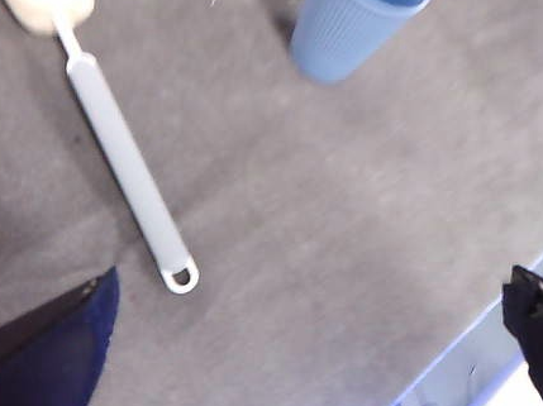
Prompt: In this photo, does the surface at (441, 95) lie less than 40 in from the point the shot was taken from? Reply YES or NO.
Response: YES

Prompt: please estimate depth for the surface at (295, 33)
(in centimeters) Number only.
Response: 43.8

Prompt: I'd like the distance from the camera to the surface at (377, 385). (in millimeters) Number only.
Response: 371

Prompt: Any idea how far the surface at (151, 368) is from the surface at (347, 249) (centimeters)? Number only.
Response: 15.1

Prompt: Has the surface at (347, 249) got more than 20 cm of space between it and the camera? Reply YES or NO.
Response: YES

